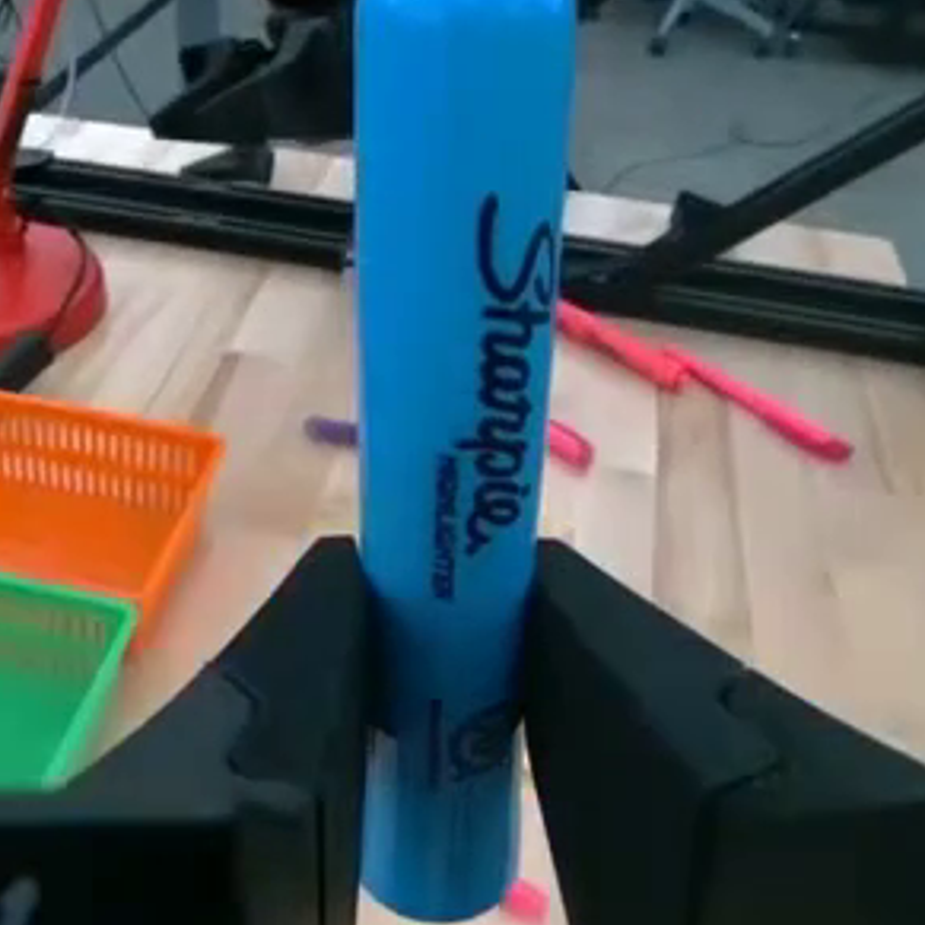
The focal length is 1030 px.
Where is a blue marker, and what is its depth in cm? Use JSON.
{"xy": [462, 30], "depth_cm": 7.3}
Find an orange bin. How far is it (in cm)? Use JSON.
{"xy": [39, 487], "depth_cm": 55.8}
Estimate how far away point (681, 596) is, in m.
0.533
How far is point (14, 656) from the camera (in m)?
0.462
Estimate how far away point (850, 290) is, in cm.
73.9
